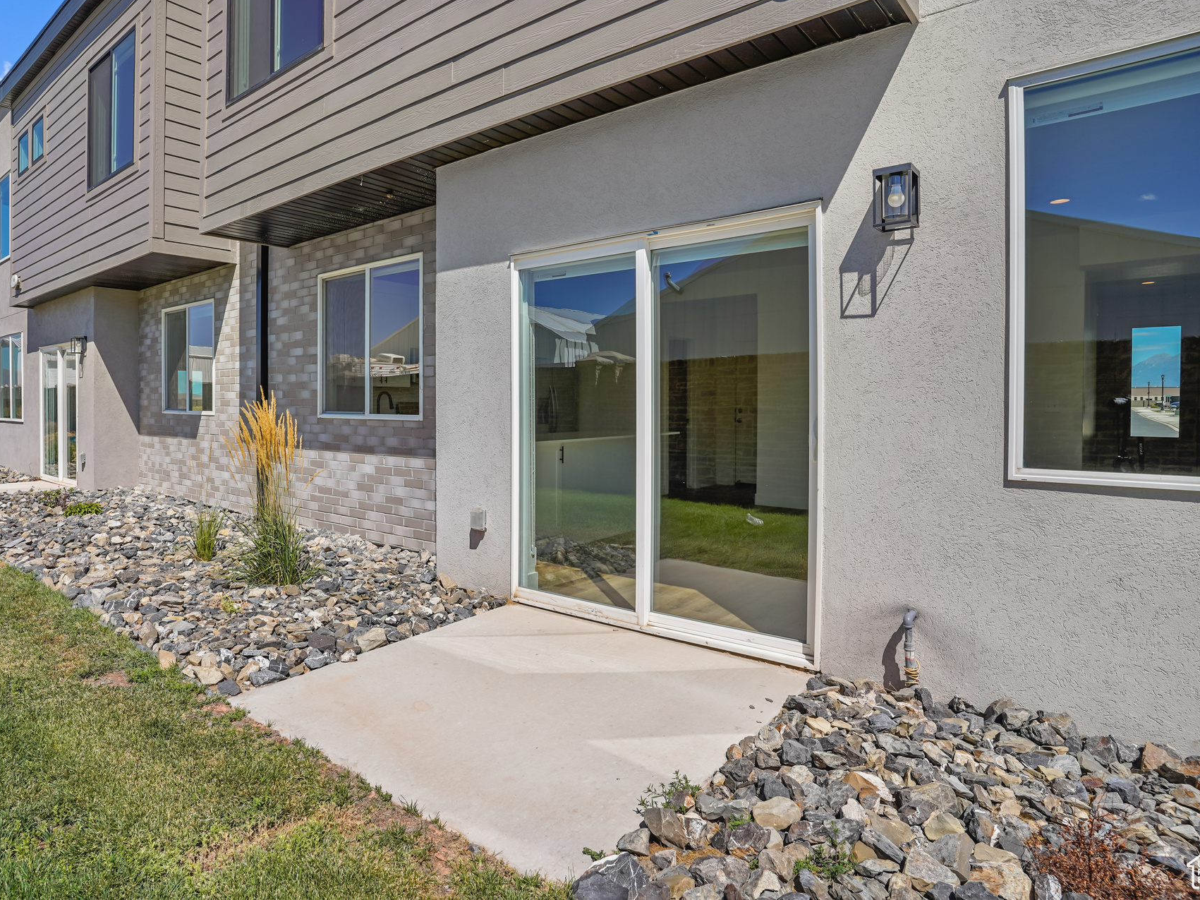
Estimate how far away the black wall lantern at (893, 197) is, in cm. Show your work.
Edge pixels: (896, 165), (896, 230)
Real span ≈ 27.6 cm
Span in pixels = 230 − 165 = 65 px
Focal length ≈ 700 px
Depth = focal length × real span ÷ span in pixels = 700 × 27.6 ÷ 65 = 297.2 cm
